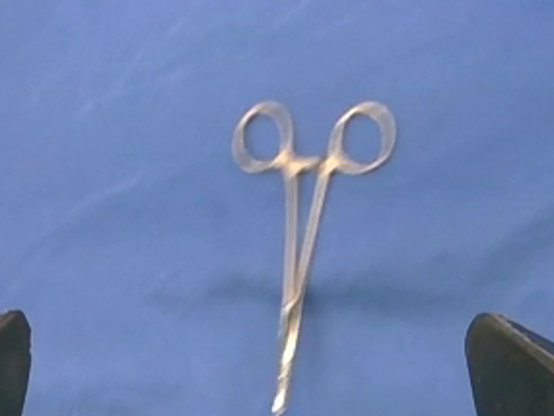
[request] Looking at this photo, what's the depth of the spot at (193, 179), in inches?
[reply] 13.1
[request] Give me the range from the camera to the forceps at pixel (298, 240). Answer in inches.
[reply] 12.4
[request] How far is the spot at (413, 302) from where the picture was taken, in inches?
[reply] 11.8
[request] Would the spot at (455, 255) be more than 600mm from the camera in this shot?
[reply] No
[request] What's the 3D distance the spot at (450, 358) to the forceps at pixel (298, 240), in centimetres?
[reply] 7.6
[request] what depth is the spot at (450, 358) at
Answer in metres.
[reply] 0.296
